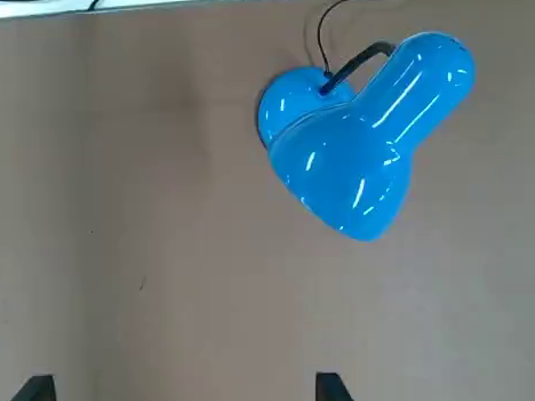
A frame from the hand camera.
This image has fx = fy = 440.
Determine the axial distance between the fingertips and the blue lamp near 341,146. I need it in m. Something like 0.140 m.
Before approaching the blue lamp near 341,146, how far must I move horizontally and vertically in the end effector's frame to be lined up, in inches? It's 3.5 in to the right and 3.5 in up in the gripper's frame.
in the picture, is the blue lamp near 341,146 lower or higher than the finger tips In the picture, the blue lamp near 341,146 appears higher than the finger tips.
